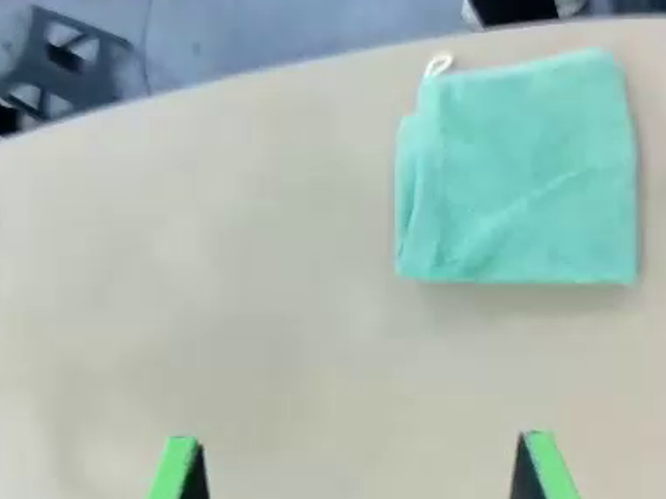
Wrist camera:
ok so the folded mint terry towel at 519,171 and the surface at 383,152, which one is further away from the camera in this shot
[a] the folded mint terry towel at 519,171
[b] the surface at 383,152
Answer:
b
What is the Euclidean distance between the surface at 644,444 and the surface at 30,294?
[a] 0.69 metres
[b] 1.44 metres
Answer:
a
Seen from the camera, which is farther off, the surface at 388,313 or the surface at 30,294?
[a] the surface at 388,313
[b] the surface at 30,294
Answer:
b
Is it more than 2 metres from the camera to the surface at 40,412?
[a] No
[b] Yes
Answer:
a
What's the z-distance of the surface at 4,346 from the camera?
[a] 0.40 metres
[b] 0.74 metres
Answer:
b
Work out how far the surface at 505,482 is from the camera's viewpoint.
[a] 0.63 metres
[b] 0.43 metres
[c] 0.30 metres
Answer:
b
